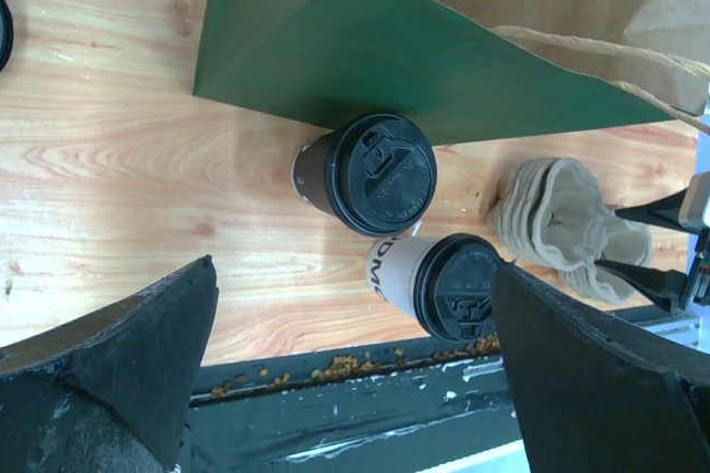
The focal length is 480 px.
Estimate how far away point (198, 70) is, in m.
0.359
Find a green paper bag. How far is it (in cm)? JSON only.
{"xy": [347, 33], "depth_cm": 20.1}
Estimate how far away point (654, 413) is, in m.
0.069
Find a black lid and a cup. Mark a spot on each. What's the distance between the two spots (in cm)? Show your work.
Black lid: at (461, 262), depth ≈ 37.5 cm
Cup: at (364, 174), depth ≈ 32.7 cm
Offset across the image ≈ 10.1 cm
Depth offset = 37.5 - 32.7 = 4.8 cm
Straight-line distance = √(offset across the image² + depth offset²) = √(10.1² + 4.8²) = 11.2 cm
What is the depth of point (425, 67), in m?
0.231
